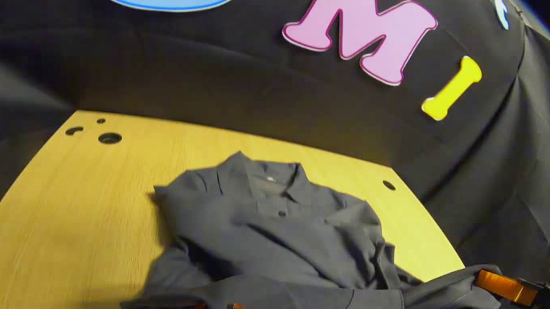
which one closer to camera, the spot at [132, 270] or the spot at [52, 184]?
[1] the spot at [132, 270]
[2] the spot at [52, 184]
[1] the spot at [132, 270]
Distance from camera to the spot at [428, 262] minus distance to the table @ [44, 255]: what is it?
[1] 329 mm
[2] 639 mm
[3] 170 mm
[1] 329 mm
how far past the garment @ [269, 239] is the spot at [363, 232], depth-wise
[1] 57 mm
[2] 88 mm
[2] 88 mm
From the camera's point of view, is the spot at [36, 292] or the spot at [219, 5] farther away?
[1] the spot at [36, 292]
[2] the spot at [219, 5]
[2] the spot at [219, 5]
how far between the garment @ [269, 239] and the table @ [44, 255]
[1] 646 mm
[2] 151 mm
[3] 312 mm
[4] 1337 mm
[3] 312 mm
Please report the distance between the lens and the spot at [389, 184].
[1] 832 mm
[2] 532 mm
[1] 832 mm
How far is the spot at [132, 270] to the spot at [36, 292]?
[1] 133 mm
[2] 275 mm
[1] 133 mm
Judging from the image, how far is the spot at [219, 5] from the spot at [363, 232]?
[1] 1046 mm
[2] 545 mm
[2] 545 mm
